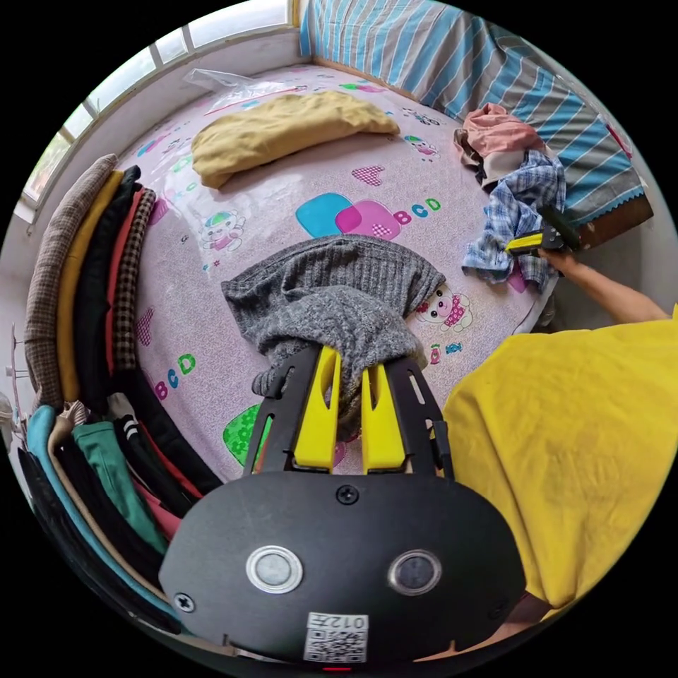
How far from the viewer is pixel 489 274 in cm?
39.9

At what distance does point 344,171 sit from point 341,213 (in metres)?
0.163

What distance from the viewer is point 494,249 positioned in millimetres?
399

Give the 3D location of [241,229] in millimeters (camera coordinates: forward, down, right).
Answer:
(380, -268, -230)

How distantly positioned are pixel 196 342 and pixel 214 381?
0.299 ft

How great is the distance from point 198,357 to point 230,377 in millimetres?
87

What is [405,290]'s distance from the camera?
35.8 centimetres

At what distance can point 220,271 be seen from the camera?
368mm

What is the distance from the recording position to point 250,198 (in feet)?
1.272

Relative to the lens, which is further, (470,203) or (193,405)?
(470,203)

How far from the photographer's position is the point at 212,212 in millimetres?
381

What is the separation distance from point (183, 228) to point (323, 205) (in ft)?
1.245

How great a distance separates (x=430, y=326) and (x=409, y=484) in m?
0.377

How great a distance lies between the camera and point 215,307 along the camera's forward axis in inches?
14.29

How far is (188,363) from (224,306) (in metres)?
0.149

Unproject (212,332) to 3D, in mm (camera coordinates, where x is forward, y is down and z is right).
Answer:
(361, -27, -266)

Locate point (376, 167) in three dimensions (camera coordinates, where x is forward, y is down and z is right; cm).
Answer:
(41.5, -49.2, 9.8)

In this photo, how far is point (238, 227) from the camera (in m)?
0.380

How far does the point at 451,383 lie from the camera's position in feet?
1.220
